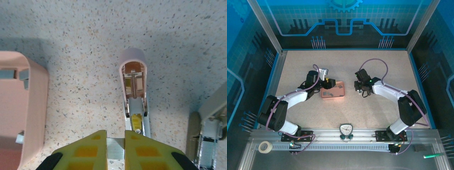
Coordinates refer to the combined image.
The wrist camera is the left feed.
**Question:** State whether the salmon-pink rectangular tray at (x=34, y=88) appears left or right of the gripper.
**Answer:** left

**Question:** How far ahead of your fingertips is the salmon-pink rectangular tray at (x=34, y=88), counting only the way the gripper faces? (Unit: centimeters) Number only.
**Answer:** 6.3

